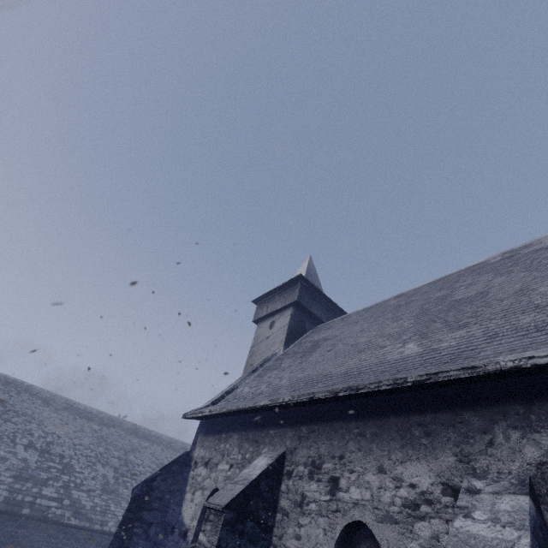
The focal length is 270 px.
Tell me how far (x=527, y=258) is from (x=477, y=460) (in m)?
6.47

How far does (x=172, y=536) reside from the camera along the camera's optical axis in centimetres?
734

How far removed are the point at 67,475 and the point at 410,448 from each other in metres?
22.0

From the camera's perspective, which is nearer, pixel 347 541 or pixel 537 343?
pixel 537 343

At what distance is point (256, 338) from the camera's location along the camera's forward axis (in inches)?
617

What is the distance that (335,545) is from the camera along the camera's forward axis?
4.32 m

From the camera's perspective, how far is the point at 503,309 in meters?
5.46

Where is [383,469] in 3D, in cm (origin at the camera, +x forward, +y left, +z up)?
(441, -176, -315)

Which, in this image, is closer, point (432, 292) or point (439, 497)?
point (439, 497)

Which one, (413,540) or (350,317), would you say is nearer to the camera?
(413,540)

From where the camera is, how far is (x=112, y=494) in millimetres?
17828

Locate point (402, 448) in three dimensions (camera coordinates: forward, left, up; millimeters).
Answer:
(4379, -2046, -2785)

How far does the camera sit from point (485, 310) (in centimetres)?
586

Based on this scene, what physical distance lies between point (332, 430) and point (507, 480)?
2868 mm

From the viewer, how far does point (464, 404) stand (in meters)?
4.09

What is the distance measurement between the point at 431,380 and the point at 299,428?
3.32m

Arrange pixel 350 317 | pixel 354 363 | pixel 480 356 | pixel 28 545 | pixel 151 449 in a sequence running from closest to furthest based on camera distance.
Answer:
pixel 480 356, pixel 354 363, pixel 350 317, pixel 28 545, pixel 151 449

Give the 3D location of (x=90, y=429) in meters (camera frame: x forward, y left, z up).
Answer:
(21.20, 14.21, -12.03)

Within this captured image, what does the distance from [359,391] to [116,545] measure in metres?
8.18

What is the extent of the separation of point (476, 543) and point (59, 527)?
2131 centimetres

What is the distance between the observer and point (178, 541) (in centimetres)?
705

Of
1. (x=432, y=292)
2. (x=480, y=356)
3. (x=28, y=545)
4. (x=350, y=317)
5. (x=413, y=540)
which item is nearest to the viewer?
(x=413, y=540)

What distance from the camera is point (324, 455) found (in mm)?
5336
